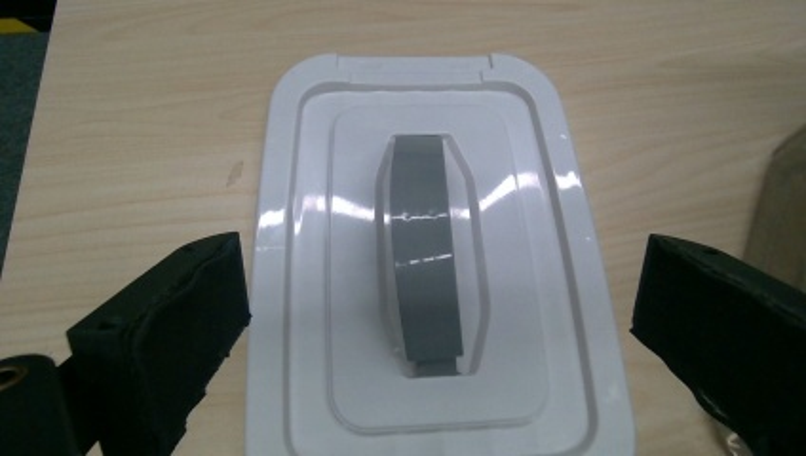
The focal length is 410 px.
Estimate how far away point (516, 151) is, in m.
0.233
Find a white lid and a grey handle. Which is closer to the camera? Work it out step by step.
White lid: at (305, 190), depth ≈ 21.5 cm
Grey handle: at (428, 247), depth ≈ 16.8 cm
Depths: 16.8 < 21.5
Closer to the camera: grey handle
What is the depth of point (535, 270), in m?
0.207
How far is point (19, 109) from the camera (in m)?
0.949
